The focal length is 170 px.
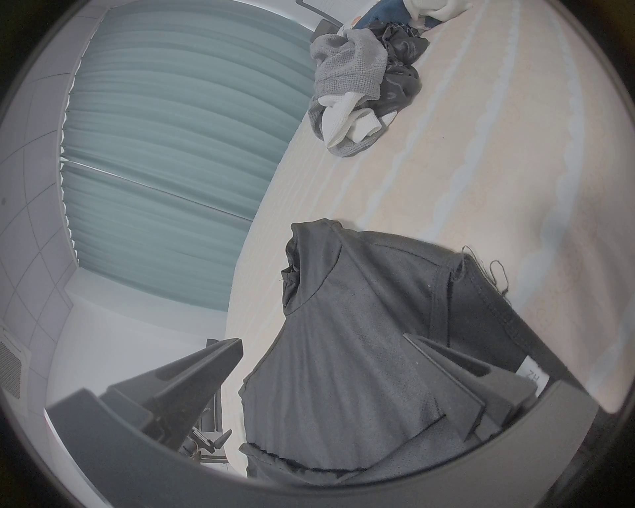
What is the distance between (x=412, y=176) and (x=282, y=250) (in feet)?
1.069

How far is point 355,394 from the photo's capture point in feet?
0.412

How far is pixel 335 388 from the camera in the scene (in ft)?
0.480

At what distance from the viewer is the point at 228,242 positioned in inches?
64.43

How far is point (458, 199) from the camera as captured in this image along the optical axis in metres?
0.103

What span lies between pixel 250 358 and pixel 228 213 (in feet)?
4.507

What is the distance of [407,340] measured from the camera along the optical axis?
0.080 m

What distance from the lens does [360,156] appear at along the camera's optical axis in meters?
0.232

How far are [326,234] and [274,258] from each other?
261mm

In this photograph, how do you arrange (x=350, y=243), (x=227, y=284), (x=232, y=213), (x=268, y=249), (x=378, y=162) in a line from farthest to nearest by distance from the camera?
(x=227, y=284) > (x=232, y=213) > (x=268, y=249) > (x=378, y=162) > (x=350, y=243)

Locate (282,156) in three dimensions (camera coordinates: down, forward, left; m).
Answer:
(-0.777, 1.234, 0.273)

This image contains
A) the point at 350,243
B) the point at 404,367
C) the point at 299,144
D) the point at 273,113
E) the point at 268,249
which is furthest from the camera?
the point at 273,113

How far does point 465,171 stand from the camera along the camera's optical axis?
0.100 metres

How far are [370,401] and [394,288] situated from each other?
3.79 inches

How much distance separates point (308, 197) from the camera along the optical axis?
0.362 metres

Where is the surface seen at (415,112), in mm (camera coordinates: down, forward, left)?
(-173, 153, -119)

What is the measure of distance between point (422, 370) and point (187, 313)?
2.761 m

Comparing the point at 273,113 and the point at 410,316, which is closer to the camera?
the point at 410,316

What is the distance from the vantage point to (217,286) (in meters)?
2.011

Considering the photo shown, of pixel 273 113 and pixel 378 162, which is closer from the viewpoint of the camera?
pixel 378 162

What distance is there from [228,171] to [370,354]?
1537 millimetres

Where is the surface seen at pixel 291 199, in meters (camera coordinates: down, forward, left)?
(-0.158, 0.480, 0.075)
